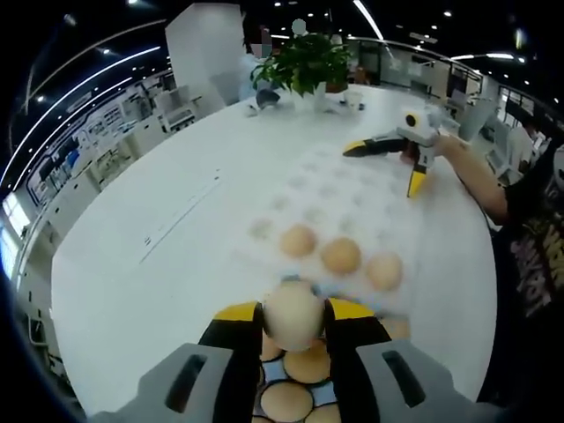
[request] What's the distance to pixel [164, 256] from the camera position?
A) 16 in B) 6 in C) 10 in D) 4 in
[reply] C
[request] Checking: how far is pixel [289, 374] from my camera right now?
A) 12 in B) 4 in C) 7 in
[reply] B
[request] The table at pixel [176, 176] farther than the pale egg at pixel [293, 314] by?
A) 22 in B) 13 in
[reply] B
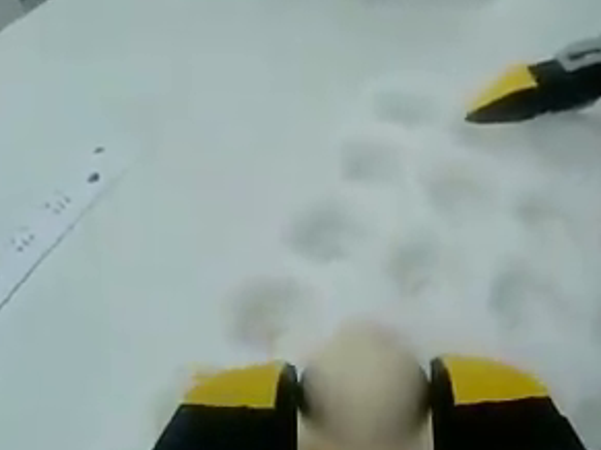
[request] What's the distance to pixel [473, 60] from the camera position?
A) 13 in B) 20 in C) 28 in
[reply] A
[request] Checking: how far is pixel [343, 246] from my camera right now?
A) 30 in B) 16 in C) 8 in
[reply] C
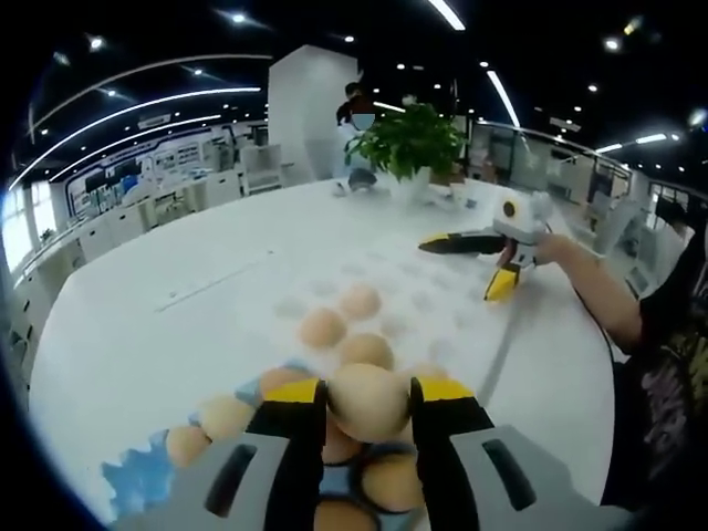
[request] What's the distance to the egg at pixel [367, 401] from the camera position?
A) 4 in B) 2 in
[reply] A
[request] Checking: how far is pixel [228, 149] from my camera right now?
A) 207 in B) 101 in
[reply] B
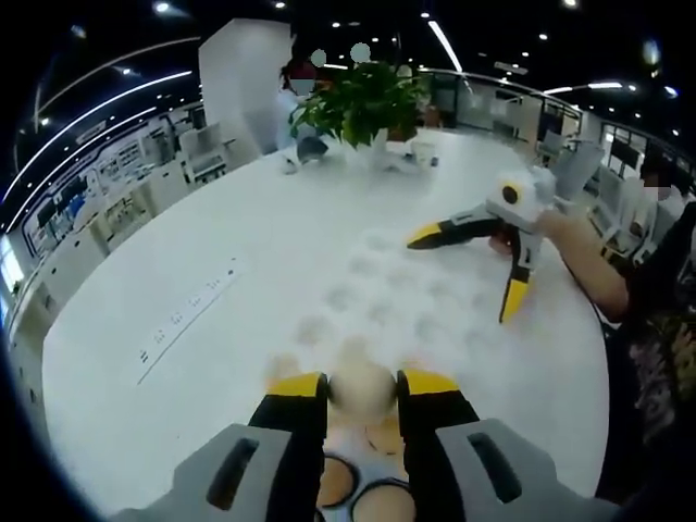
[request] What's the distance to the pale egg at pixel [362, 394] from the camera position?
A) 4 in B) 2 in
[reply] A
[request] Checking: how far is pixel [500, 196] from my camera right now?
A) 6 in B) 2 in C) 4 in D) 9 in
[reply] D
